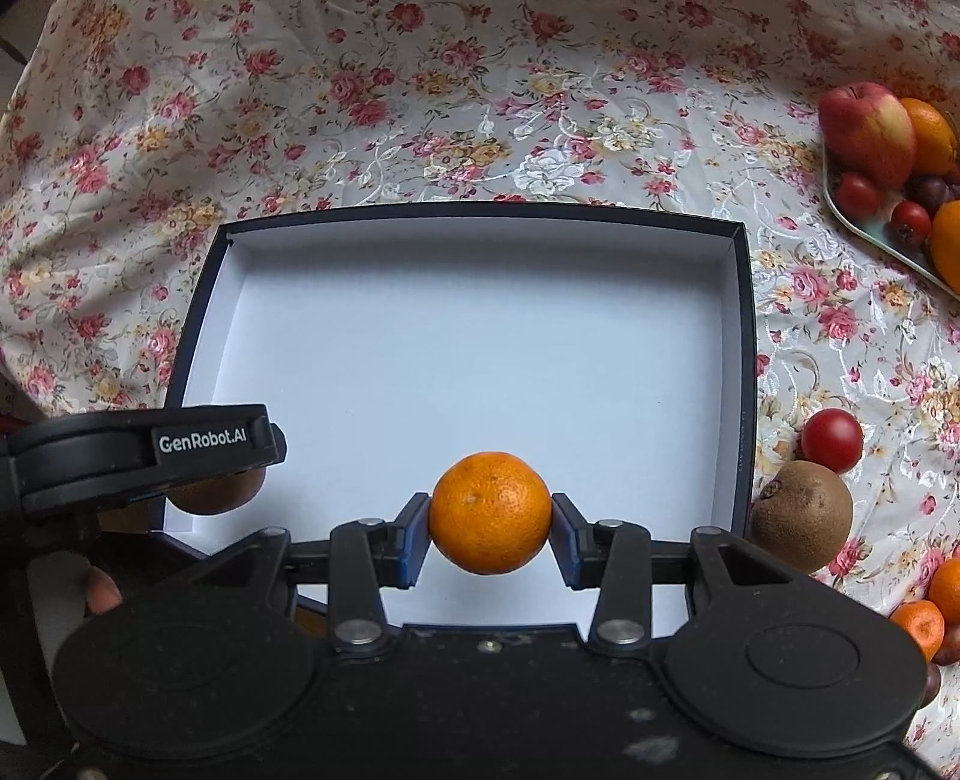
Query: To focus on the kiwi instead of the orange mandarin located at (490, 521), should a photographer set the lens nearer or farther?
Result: farther
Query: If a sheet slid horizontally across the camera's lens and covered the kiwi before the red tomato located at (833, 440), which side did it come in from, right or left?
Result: left
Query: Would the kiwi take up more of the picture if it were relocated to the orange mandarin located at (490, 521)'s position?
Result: yes
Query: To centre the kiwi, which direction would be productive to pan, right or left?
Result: left
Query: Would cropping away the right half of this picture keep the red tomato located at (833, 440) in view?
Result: no
